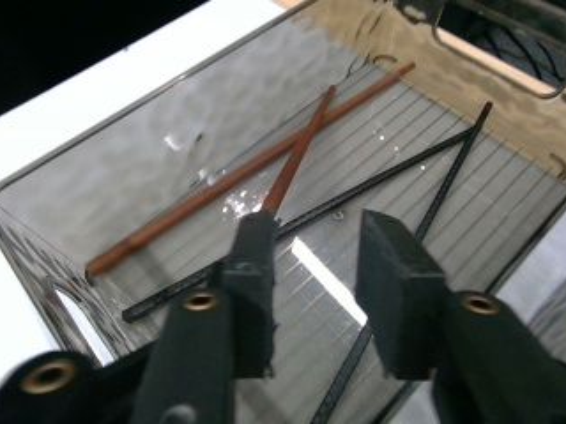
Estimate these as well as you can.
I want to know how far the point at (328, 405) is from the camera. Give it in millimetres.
172
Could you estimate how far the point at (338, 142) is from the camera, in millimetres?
248
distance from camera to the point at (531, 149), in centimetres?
23.8
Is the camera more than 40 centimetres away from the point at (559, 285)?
No
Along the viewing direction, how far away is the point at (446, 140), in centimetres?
24.2
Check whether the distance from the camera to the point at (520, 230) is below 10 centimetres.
No
